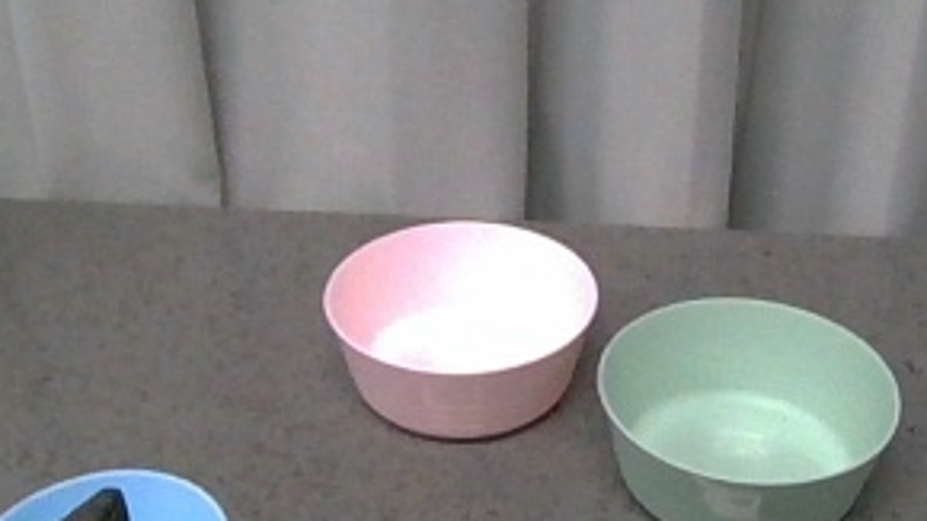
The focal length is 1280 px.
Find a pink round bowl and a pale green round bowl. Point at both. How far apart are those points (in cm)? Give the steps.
Pink round bowl: at (465, 318), depth ≈ 61.4 cm
Pale green round bowl: at (755, 413), depth ≈ 55.2 cm
Difference in the image plane ≈ 13.4 cm
Depth difference = 61.4 - 55.2 = 6.2 cm
Total distance = √(difference in the image plane² + depth difference²) = √(13.4² + 6.2²) = 14.8 cm
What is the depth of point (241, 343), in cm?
60.7
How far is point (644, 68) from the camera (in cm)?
67.1
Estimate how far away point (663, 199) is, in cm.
71.1
